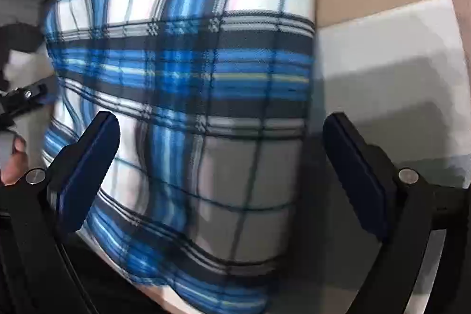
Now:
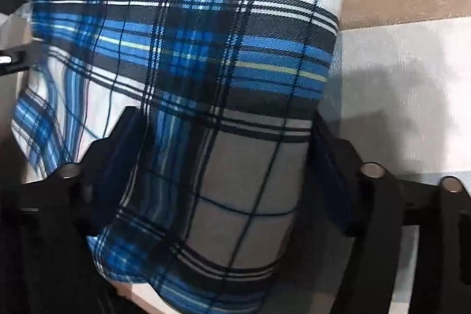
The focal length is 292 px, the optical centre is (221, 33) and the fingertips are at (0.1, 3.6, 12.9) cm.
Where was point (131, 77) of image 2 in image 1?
[132, 99]
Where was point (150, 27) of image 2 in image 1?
[143, 52]
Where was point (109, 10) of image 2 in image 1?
[109, 41]
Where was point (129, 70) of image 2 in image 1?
[130, 93]
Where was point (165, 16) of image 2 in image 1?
[154, 41]
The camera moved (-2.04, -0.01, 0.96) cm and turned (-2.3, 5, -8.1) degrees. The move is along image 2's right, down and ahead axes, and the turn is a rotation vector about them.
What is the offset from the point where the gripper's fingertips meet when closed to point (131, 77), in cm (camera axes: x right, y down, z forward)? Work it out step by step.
In image 1: (132, 99)
Lens distortion: small
Corrected for the turn = (132, 99) rotated by (2.3, -5, 8.1) degrees = (96, 73)
Disparity in x = 96 − 131 = -35 px
Pixels from centre = 96 − 221 = -125 px
Depth = (focal length × move right − pixels from centre × move ahead) / disparity = (292 × (-2.04) − (-125) × 0.96) / (-35) = (-595.68 − (-120)) / (-35) = -475.68 / (-35) = 13.6 cm
Right of the camera ≈ -4.4 cm
Down from the camera ≈ 2.1 cm
From the fingertips = (right, down, depth) − fingertips = (-4.4, 2.1, 13.6) − (0.1, 3.6, 12.9) = (-4.5, -1.5, 0.7) cm
Between the fingers? maybe
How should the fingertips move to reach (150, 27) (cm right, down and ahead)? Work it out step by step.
In image 1: (143, 52)
Lens distortion: small
Corrected for the turn = (143, 52) rotated by (2.3, -5, 8.1) degrees = (114, 27)
Disparity in x = 114 − 150 = -36 px
Pixels from centre = 114 − 221 = -107 px
Depth = (focal length × move right − pixels from centre × move ahead) / disparity = (292 × (-2.04) − (-107) × 0.96) / (-36) = (-595.68 − (-102.72)) / (-36) = -492.96 / (-36) = 13.7 cm
Right of the camera = (x − centre x) × depth / focal length = (150 − 221) × 13.7 / 292 = -3.3 cm
Down from the camera = (y − centre y) × depth / focal length = (27 − 33) × 13.7 / 292 = -0.3 cm
From the fingertips = (right, down, depth) − fingertips = (-3.3, -0.3, 13.7) − (0.1, 3.6, 12.9) = (-3.4, -3.9, 0.8) cm
Between the fingers? no
